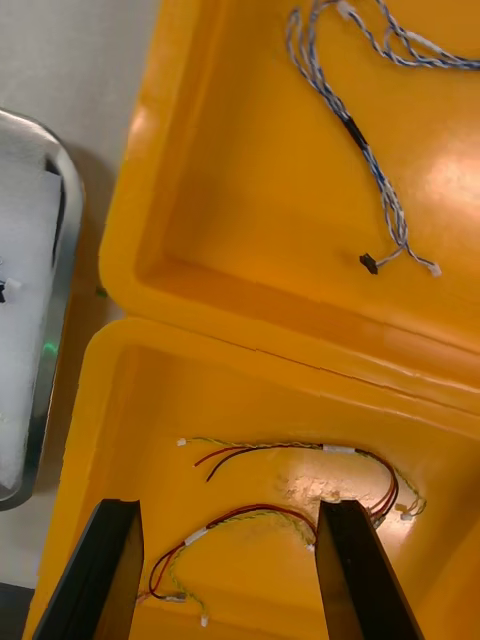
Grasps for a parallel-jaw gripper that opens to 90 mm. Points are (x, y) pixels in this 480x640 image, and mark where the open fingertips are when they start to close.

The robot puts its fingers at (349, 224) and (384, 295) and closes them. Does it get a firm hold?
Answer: No

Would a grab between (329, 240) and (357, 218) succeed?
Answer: No

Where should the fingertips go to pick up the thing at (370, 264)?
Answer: [[350, 274], [381, 248]]

